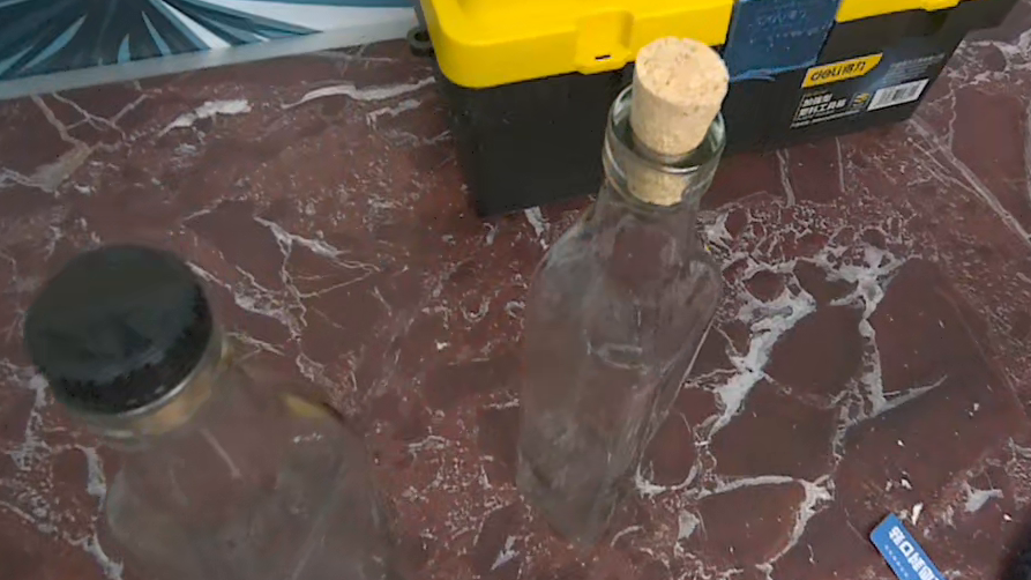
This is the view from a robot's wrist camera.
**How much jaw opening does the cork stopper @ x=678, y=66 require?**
2.1 cm

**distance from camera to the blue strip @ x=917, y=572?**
40.0 cm

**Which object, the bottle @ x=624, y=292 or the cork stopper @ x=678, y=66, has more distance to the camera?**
The bottle

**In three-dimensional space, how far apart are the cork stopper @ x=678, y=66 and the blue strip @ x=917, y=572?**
33.1 cm

